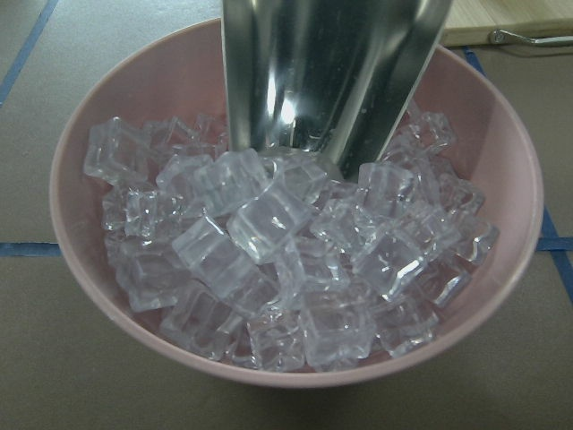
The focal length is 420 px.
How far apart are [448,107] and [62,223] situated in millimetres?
194

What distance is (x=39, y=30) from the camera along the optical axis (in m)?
0.394

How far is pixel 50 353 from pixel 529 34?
457 millimetres

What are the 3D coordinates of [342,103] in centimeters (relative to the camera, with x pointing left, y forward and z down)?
(-2.8, 20.9, -5.7)

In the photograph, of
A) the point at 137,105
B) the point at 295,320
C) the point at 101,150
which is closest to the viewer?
the point at 295,320

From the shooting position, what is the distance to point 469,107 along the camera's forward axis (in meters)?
0.213

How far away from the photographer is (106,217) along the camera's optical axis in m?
0.195

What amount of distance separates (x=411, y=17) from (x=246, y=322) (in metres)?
0.149

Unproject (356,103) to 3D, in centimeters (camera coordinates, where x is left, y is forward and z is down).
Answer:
(-3.5, 20.6, -5.6)

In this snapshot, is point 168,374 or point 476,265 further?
point 168,374

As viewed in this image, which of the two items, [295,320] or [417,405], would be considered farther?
[417,405]

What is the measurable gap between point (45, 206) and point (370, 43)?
230 mm

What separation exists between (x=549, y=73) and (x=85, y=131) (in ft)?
1.239

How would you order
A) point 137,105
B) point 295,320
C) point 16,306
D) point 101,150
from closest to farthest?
point 295,320
point 101,150
point 137,105
point 16,306

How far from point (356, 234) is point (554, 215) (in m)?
0.174

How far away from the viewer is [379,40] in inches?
7.40

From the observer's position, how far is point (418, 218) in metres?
0.191

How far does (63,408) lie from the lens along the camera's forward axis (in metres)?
0.210

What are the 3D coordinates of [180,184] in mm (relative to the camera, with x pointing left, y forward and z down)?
(52, 203, -16)

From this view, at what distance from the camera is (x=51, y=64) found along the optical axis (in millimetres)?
365

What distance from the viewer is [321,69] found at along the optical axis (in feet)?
0.667

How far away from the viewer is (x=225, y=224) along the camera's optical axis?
0.640 ft

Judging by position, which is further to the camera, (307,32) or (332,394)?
(332,394)
